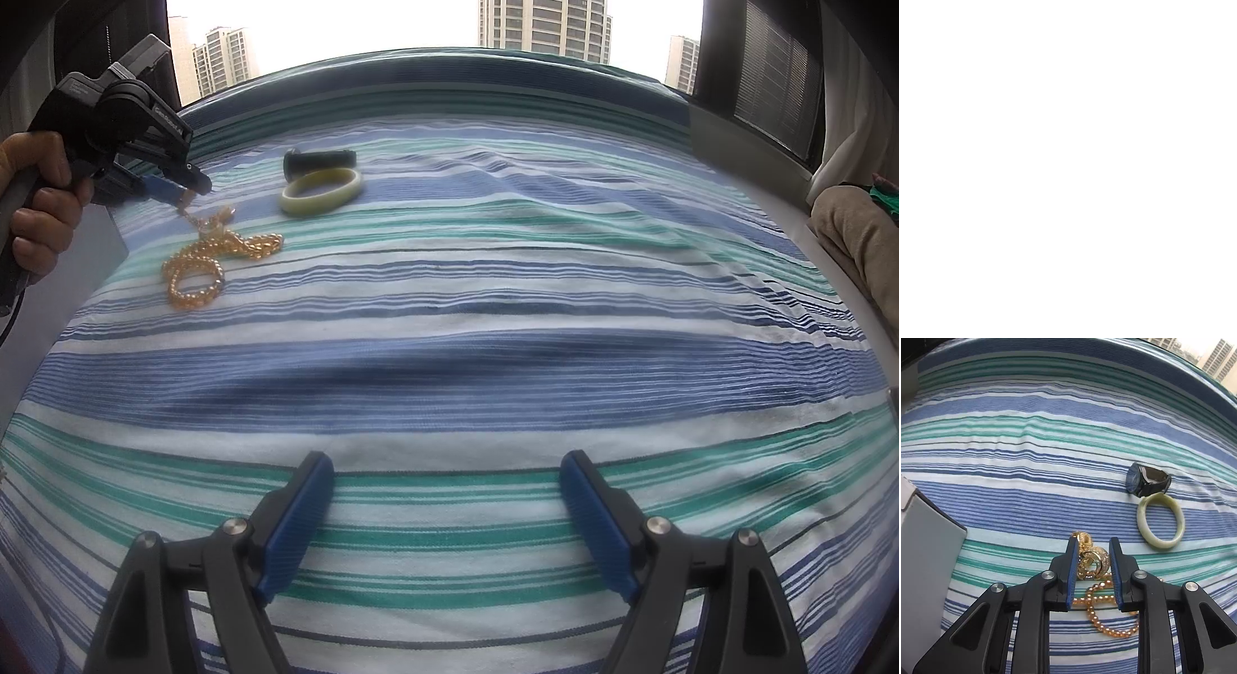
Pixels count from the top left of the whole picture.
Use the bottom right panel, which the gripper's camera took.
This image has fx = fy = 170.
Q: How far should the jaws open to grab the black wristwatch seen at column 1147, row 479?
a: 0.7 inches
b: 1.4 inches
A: b: 1.4 inches
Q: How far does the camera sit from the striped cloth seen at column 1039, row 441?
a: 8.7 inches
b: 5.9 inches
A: a: 8.7 inches
